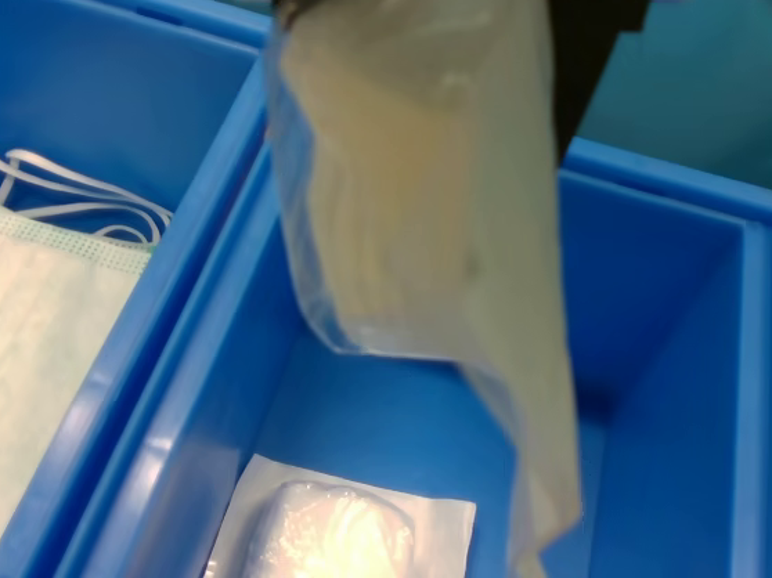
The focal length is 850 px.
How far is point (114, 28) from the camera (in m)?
0.28
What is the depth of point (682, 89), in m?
0.41
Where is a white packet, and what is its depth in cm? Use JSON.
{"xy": [295, 519], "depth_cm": 27.5}
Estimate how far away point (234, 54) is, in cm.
27.6
